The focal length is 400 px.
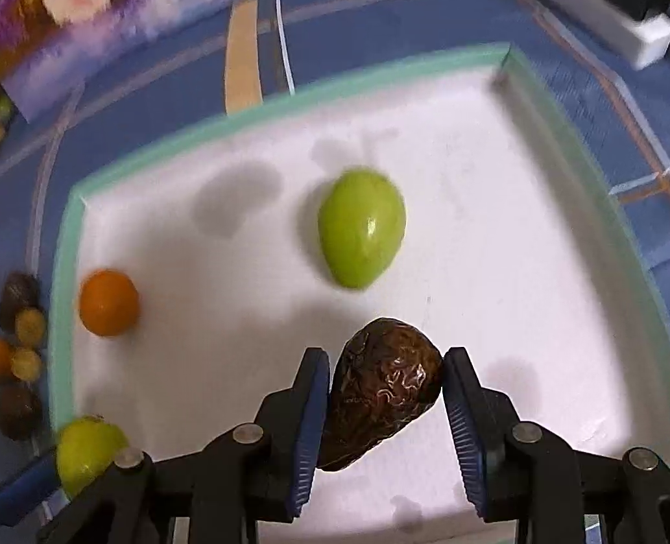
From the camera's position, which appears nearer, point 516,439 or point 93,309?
point 516,439

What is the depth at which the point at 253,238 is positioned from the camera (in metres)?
0.204

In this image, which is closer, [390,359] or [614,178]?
[390,359]

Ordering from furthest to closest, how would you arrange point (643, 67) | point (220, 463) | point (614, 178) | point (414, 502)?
point (643, 67) → point (614, 178) → point (414, 502) → point (220, 463)

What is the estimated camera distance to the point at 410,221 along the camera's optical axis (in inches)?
7.36

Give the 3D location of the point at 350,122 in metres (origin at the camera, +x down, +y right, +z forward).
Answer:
(-0.086, 0.008, 0.216)

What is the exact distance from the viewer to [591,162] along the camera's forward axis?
14.5 centimetres

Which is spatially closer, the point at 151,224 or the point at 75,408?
the point at 75,408

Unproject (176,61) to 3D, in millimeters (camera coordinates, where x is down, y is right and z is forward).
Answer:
(-177, -142, 289)

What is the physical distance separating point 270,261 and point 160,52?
0.263 meters

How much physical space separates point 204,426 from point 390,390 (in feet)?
0.364

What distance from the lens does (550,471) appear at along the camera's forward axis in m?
0.062

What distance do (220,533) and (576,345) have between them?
0.155 meters

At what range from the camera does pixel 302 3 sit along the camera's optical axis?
0.279 metres

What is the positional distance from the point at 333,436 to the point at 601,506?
82 millimetres

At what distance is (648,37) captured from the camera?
0.556 feet

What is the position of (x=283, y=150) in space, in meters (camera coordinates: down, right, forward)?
(-0.070, -0.031, 0.221)

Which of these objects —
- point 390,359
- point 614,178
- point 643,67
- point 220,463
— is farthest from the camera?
point 643,67

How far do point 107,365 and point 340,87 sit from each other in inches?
8.07

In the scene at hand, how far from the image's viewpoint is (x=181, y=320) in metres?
0.198

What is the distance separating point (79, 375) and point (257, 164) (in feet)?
0.539

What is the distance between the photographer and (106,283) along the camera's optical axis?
0.184m

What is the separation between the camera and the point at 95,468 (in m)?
0.140
